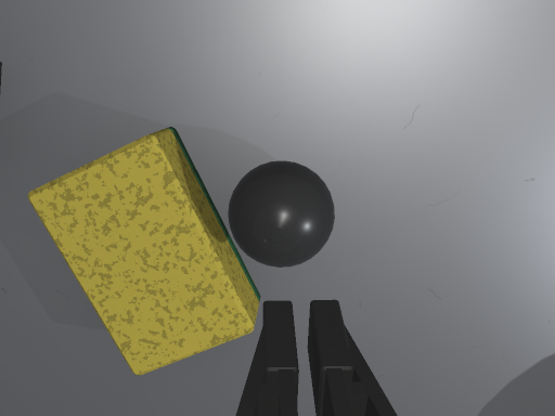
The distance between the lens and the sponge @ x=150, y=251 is 20 centimeters.
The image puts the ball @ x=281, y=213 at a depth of 18 centimeters.
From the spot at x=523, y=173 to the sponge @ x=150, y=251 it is 17 centimeters.
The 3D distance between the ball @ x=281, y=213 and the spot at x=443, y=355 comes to 13 centimeters.
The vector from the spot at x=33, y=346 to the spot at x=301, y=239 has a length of 17 centimeters.
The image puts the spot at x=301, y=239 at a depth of 19 centimeters.
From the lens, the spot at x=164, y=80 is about 22 centimeters away.
